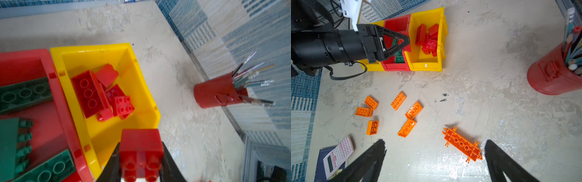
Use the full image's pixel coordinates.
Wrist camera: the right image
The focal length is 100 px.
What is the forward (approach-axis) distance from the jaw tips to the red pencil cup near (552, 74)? 0.122m
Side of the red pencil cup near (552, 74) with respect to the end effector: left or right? Right
